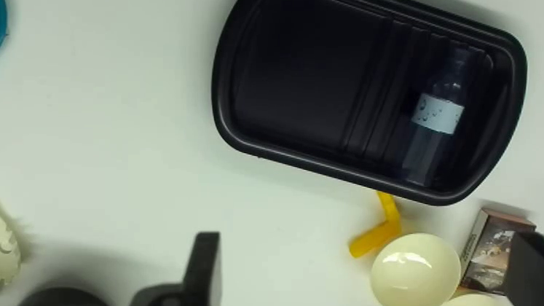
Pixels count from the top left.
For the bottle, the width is 3.5 cm.
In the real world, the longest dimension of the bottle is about 11.6 cm.
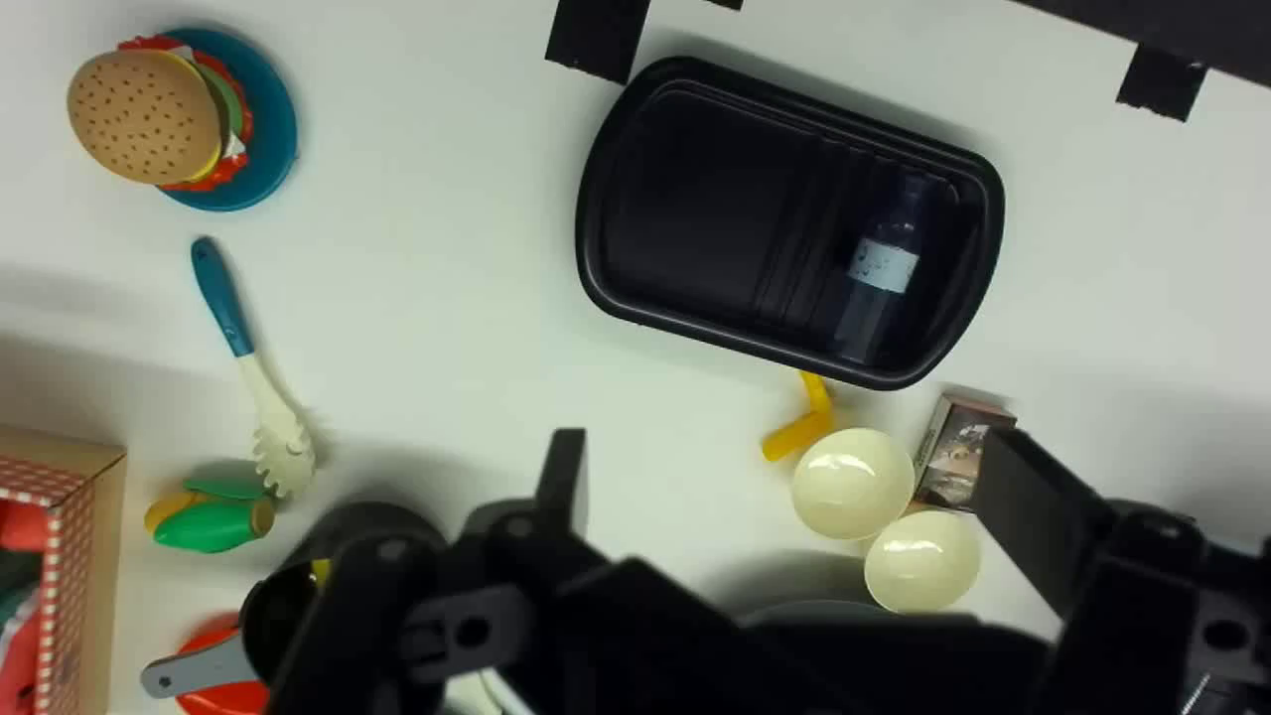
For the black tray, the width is 15.1 cm.
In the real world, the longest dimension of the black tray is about 25.3 cm.
